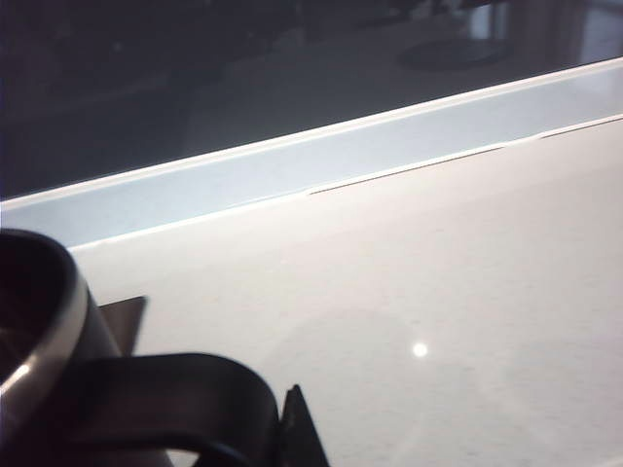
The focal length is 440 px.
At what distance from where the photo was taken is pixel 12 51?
0.344m

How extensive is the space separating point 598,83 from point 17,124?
0.534 meters

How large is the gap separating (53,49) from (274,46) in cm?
17.5

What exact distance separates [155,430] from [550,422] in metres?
0.193

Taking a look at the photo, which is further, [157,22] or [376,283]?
[157,22]

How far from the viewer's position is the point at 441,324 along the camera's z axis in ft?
0.854

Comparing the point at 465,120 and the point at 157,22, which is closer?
the point at 157,22

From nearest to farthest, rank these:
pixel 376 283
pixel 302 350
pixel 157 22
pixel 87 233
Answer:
1. pixel 302 350
2. pixel 376 283
3. pixel 157 22
4. pixel 87 233

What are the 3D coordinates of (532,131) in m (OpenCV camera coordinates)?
(0.218, -0.101, 0.449)

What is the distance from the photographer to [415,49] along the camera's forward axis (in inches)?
15.95

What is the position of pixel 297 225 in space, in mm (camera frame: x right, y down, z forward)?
(-17, -6, 388)

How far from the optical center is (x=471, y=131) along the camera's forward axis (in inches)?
17.16

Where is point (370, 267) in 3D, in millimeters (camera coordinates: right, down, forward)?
(38, 25, 318)

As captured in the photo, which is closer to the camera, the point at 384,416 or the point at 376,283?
the point at 384,416

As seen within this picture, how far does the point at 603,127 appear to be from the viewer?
1.473ft

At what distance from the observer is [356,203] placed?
0.403m

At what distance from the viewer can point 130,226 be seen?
16.37 inches

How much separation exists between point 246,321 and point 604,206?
0.276 metres

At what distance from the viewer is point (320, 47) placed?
0.388m

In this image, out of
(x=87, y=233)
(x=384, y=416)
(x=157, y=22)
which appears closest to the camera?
(x=384, y=416)

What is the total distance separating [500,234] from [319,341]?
0.159 m

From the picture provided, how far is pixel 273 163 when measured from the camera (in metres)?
0.414

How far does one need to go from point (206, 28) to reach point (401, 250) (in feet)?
0.784
